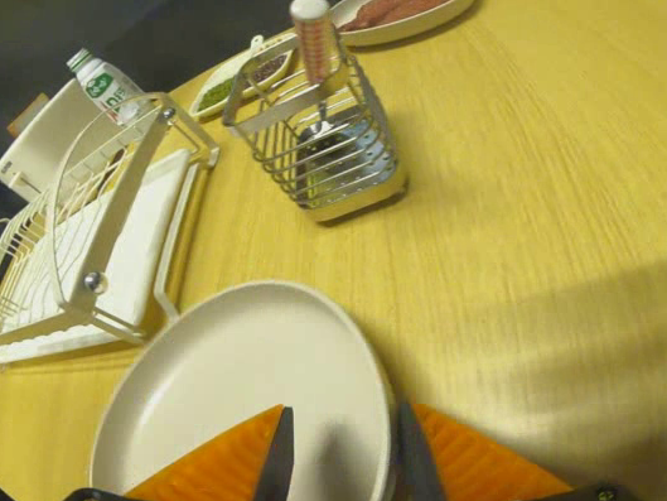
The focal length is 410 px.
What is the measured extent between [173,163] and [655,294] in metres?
0.44

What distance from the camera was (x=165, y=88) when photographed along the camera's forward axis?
0.80 meters

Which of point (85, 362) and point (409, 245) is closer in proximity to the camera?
point (409, 245)

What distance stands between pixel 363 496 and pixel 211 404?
4.44 inches

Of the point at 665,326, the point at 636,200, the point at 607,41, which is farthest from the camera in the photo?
the point at 607,41

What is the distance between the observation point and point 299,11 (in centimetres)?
12.3

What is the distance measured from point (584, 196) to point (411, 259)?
10.1 centimetres

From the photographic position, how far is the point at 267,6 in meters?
0.66

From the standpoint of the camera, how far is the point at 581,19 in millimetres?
282

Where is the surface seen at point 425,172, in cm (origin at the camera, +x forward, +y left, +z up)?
(25.3, -5.8, 5.7)

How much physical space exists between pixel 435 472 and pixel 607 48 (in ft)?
1.17

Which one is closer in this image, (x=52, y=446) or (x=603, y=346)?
(x=603, y=346)

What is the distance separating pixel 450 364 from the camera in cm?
17.0

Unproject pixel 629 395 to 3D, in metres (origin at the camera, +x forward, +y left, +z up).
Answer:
(0.120, -0.114, -0.065)

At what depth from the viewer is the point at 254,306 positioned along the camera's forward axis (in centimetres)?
23.1

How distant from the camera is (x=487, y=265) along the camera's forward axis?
191 mm

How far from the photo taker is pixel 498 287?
18.1 cm
